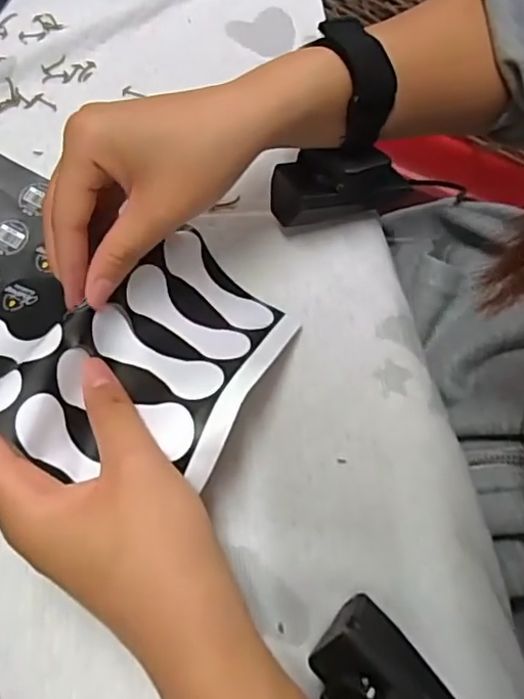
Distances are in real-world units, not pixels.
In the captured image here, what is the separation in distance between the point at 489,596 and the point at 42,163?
30.9 centimetres

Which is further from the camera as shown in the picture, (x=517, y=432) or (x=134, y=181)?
(x=517, y=432)

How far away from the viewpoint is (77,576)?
0.239 m

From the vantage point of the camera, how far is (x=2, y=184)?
339mm

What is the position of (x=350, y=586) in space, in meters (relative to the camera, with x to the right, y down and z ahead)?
(0.032, 0.095, 0.317)

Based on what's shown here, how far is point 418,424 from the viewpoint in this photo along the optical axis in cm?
34.0

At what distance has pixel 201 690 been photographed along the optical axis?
0.232m

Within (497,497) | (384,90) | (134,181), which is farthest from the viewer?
(497,497)

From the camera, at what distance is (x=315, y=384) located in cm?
33.9

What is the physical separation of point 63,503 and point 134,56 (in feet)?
0.939

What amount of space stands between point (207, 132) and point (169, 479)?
0.141 m

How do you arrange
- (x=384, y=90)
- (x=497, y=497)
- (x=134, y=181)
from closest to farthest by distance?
(x=134, y=181), (x=384, y=90), (x=497, y=497)

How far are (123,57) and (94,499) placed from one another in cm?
28.2

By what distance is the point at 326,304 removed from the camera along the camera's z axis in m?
0.349

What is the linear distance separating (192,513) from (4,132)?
0.828 feet

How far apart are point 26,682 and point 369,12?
25.94 inches

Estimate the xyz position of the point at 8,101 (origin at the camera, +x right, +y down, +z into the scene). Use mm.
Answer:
(-165, -160, 354)

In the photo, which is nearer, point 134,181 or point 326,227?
point 134,181

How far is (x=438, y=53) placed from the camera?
1.026 ft

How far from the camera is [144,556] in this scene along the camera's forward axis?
236 millimetres

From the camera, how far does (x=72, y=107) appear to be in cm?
35.9

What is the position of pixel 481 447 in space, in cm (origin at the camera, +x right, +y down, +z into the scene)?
(10.6, 4.1, 37.0)

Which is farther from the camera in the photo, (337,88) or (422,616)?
(422,616)
